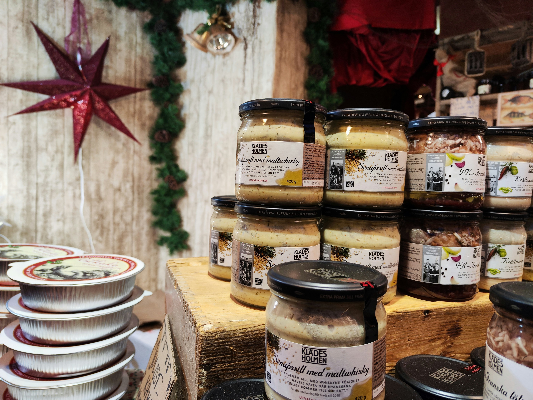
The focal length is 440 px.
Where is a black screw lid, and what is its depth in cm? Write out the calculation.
Pixel: (325, 280)
Endpoints: (268, 278), (386, 283)
Span in the image = sqrt((386 - 268)^2 + (283 - 278)^2) = 118 px
True span: about 8.2 cm
Depth = focal length * true span / span in the image = 440 * 8.2 / 118 = 30.6 cm
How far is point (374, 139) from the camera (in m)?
0.421
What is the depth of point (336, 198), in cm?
44.5
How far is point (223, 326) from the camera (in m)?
0.373
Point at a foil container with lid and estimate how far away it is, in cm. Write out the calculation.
Pixel: (74, 321)
Endpoints: (21, 326), (151, 293)
Span in the image = sqrt((151 - 21)^2 + (326 - 293)^2) = 134 px
True span: about 14.4 cm
Depth = focal length * true span / span in the image = 440 * 14.4 / 134 = 47.3 cm
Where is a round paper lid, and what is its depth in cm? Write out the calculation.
Pixel: (40, 316)
Endpoints: (10, 312), (151, 293)
Span in the image = sqrt((151 - 10)^2 + (312 - 293)^2) = 142 px
True span: about 15.2 cm
Depth = focal length * true span / span in the image = 440 * 15.2 / 142 = 47.1 cm
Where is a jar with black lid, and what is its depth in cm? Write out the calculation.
Pixel: (269, 245)
Endpoints: (231, 290), (308, 206)
Span in the image = sqrt((308 - 231)^2 + (290 - 206)^2) = 114 px
True span: about 10.6 cm
Depth = focal length * true span / span in the image = 440 * 10.6 / 114 = 40.9 cm
